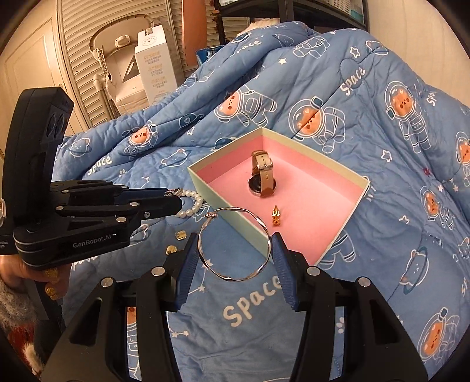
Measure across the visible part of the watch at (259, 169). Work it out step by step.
Real size ≈ 6.4 cm
Opposite edges: (257, 150), (264, 196)
Size in the image = sqrt((264 - 257)^2 + (196 - 150)^2) = 47 px
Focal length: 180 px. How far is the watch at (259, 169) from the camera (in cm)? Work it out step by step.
Distance from the camera = focal length * real size / size in the image = 180 * 6.4 / 47 = 24.5 cm
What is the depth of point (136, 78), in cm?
97.3
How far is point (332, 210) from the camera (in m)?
0.223
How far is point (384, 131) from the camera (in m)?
0.238
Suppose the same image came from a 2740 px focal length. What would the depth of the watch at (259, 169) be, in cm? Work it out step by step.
Distance from the camera = focal length * real size / size in the image = 2740 * 6.4 / 47 = 373.1 cm
